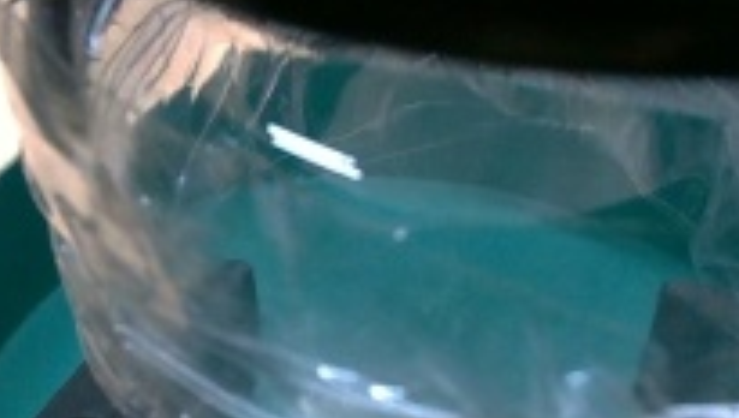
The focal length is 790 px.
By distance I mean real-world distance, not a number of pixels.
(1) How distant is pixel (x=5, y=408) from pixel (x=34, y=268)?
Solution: About 4.8 cm
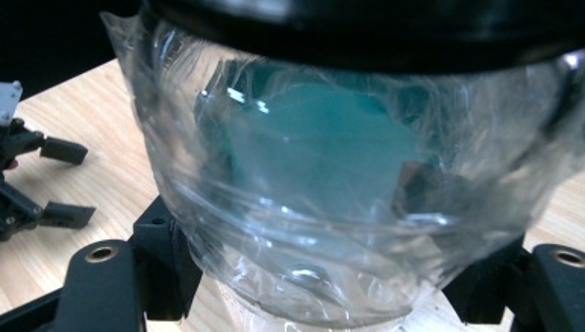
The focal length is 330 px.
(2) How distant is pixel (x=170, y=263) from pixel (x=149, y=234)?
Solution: About 0.8 cm
